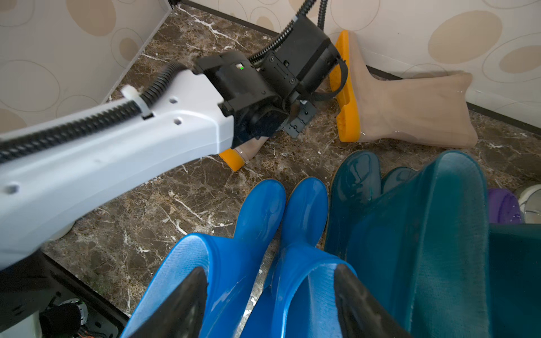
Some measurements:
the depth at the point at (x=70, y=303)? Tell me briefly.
About 0.37 m from the camera.
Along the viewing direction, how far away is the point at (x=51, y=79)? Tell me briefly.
Around 0.44 m.
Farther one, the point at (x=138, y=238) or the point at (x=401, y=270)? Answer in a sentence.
The point at (x=138, y=238) is the more distant one.
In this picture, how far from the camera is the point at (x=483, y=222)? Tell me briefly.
About 0.13 m.
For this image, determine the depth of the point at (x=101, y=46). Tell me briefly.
Estimated at 0.50 m.
